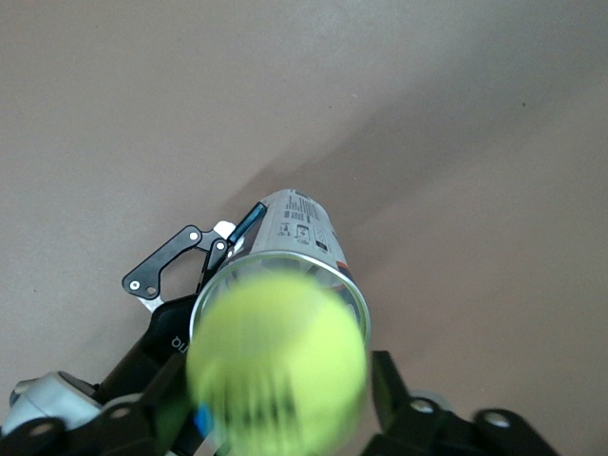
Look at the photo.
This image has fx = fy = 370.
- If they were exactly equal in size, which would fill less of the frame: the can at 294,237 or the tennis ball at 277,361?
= the can
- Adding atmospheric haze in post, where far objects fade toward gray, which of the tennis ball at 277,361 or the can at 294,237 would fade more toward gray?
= the can
